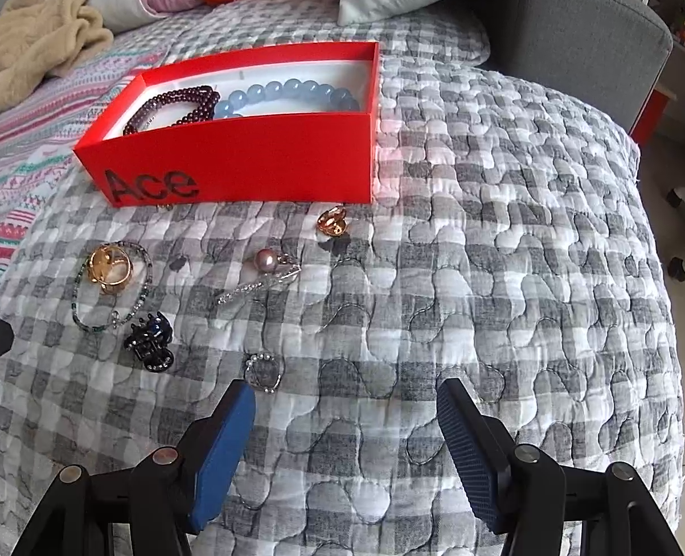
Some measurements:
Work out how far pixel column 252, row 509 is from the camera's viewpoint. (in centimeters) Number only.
11.1

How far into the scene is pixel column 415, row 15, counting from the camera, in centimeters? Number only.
37.6

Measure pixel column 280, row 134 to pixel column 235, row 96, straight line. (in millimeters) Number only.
63

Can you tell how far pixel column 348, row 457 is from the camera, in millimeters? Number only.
121

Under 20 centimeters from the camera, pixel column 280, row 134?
yes

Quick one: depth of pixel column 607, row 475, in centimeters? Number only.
5.7

